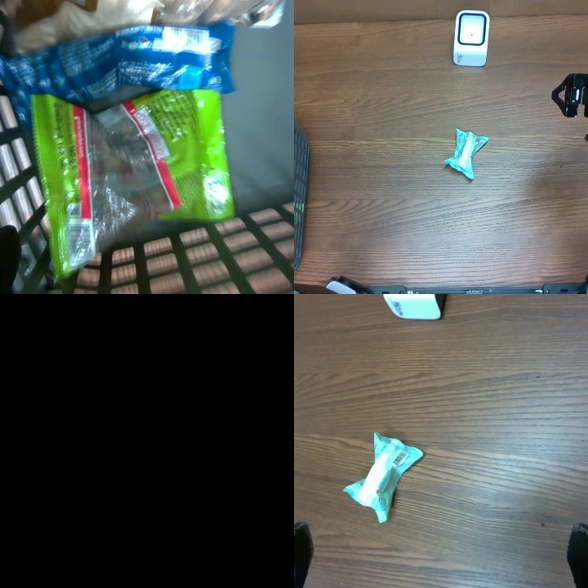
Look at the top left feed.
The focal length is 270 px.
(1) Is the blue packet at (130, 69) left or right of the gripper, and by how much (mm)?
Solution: 19 mm left
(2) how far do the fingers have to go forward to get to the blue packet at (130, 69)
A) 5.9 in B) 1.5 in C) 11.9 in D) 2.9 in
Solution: A
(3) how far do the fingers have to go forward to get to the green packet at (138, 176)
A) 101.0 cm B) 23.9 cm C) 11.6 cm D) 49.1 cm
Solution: C
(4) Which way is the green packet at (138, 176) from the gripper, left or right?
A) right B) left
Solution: B
